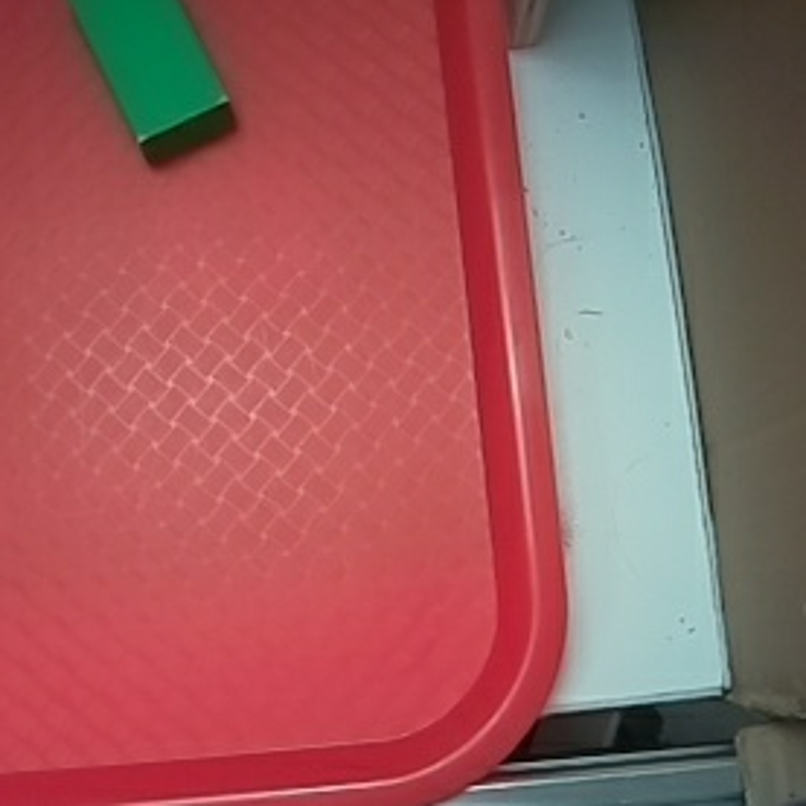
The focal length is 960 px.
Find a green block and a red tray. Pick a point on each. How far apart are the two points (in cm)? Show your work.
Green block: pixel (146, 48), depth ≈ 28.4 cm
Red tray: pixel (525, 417), depth ≈ 26.9 cm
Gap in the image plane ≈ 15.9 cm
Depth gap = 28.4 - 26.9 = 1.5 cm
Straight-line distance = √(gap in the image plane² + depth gap²) = √(15.9² + 1.5²) = 16.0 cm
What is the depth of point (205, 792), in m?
0.270
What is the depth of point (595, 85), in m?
0.291
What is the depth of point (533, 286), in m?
0.274
